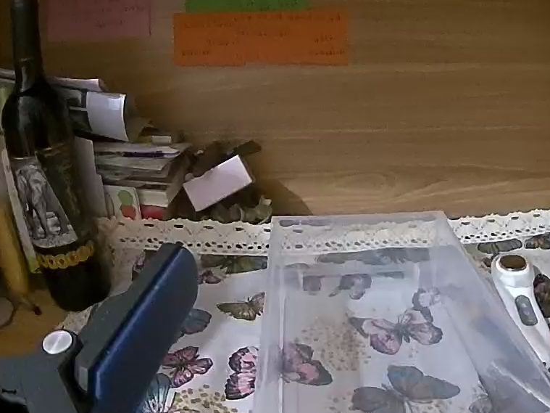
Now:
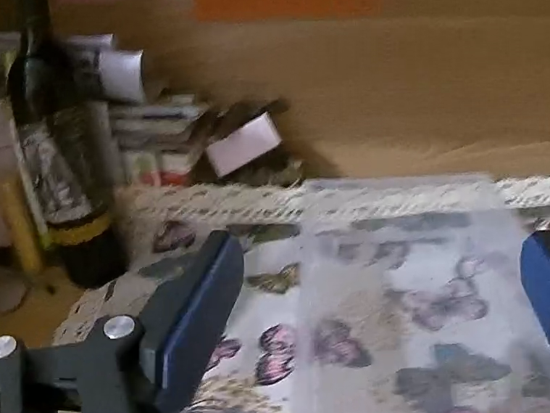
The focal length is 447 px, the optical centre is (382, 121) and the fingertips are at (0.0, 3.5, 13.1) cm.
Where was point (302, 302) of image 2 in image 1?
[268, 327]
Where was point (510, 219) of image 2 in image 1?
[466, 254]
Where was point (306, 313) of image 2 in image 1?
[272, 337]
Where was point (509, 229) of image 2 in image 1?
[465, 264]
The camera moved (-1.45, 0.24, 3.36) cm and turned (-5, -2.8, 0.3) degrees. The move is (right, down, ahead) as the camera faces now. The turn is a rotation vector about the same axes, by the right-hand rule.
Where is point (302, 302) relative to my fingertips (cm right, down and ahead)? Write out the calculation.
Same point in image 1: (268, 327)
Lens distortion: too large to triangulate
Depth ≈ 24.0 cm
Right of the camera ≈ -4.6 cm
Down from the camera ≈ 10.4 cm
Offset = (right, down, depth) - fingertips = (-4.6, 10.4, 24.0) - (0.0, 3.5, 13.1) = (-4.6, 6.9, 10.9) cm
Between the fingers? no
